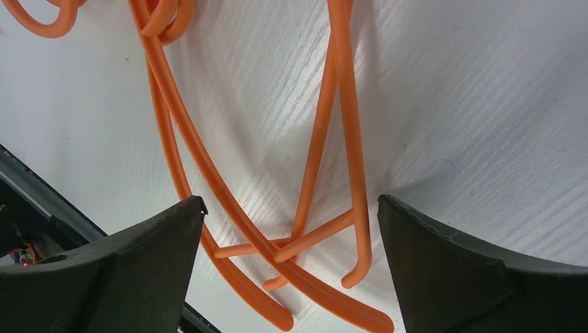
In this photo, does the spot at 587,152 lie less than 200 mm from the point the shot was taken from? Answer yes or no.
Yes
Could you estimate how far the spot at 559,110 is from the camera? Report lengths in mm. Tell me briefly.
Approximately 109 mm.
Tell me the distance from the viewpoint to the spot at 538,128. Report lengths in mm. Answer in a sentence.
Its depth is about 114 mm.
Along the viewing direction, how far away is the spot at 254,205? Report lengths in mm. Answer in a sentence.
I'd say 189 mm.
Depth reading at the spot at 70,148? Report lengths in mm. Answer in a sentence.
The depth is 252 mm.
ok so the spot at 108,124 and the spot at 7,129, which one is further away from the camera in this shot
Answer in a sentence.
The spot at 7,129 lies farther out.
